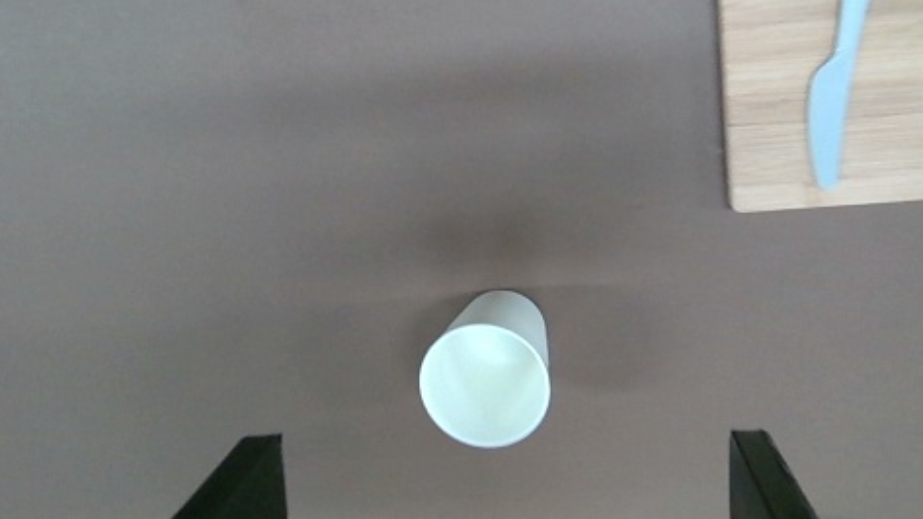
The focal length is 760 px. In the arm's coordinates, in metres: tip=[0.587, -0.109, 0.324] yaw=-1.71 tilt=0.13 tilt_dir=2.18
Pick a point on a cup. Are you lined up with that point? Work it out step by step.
Cup: at (484, 381)
Going straight down, the gripper lands at: (584, 156)
Gap right in the picture ≈ -0.063 m
Gap up in the picture ≈ -0.137 m
Picture right, in the arm's axes = (cos(yaw), sin(yaw)) = (cos(-1.71), sin(-1.71)) = (-0.139, -0.990)
Picture up, in the arm's axes = (-sin(yaw), cos(yaw)) = (0.990, -0.139)
Move = gap right × picture right + gap up × picture up = -0.063 × (-0.139, -0.990) + (-0.137) × (0.990, -0.139) = (-0.127, 0.081) m
Goal = tip + move = (0.587, -0.109) + (-0.127, 0.081) = (0.460, -0.028) m
Distance to move = √((-0.127)² + 0.081²) = 0.151 m
Lined up (within 0.02 m)? 0.151 ≥ 0.02, so no
